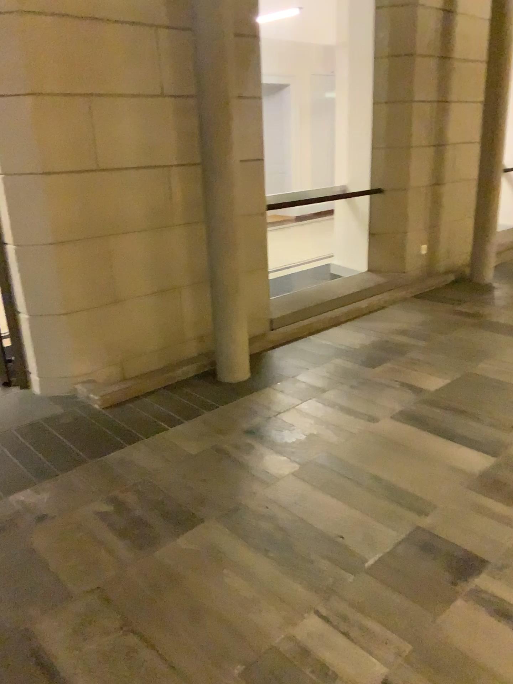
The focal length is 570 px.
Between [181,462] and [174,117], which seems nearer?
[181,462]

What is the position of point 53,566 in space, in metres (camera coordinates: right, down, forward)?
(-0.73, 0.84, 2.05)

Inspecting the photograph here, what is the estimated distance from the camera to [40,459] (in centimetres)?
275

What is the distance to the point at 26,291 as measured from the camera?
332 cm

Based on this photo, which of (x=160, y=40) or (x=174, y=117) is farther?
(x=174, y=117)

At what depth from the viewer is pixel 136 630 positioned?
1.77 meters

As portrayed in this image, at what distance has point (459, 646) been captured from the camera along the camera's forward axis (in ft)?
5.51

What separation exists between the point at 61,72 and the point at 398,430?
2600 mm

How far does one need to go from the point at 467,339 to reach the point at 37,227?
3014 millimetres

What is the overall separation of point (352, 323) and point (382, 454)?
6.48ft

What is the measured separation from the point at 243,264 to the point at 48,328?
1.26 meters

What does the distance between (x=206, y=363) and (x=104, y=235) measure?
1.08 metres

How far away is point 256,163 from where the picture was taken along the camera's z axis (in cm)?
412

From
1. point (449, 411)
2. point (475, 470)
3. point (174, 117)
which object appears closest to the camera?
point (475, 470)

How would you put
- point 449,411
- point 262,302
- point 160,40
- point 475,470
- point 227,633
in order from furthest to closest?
1. point 262,302
2. point 160,40
3. point 449,411
4. point 475,470
5. point 227,633

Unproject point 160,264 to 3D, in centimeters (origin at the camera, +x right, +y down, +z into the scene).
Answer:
(-63, -46, 373)

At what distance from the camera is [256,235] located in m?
4.02

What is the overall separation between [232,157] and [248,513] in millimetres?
2102

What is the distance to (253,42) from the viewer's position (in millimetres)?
3996

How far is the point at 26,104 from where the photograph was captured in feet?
9.77

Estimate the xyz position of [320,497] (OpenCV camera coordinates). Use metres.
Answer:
(0.28, 0.69, 2.41)

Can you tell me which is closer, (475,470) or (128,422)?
(475,470)

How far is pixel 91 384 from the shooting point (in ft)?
11.5
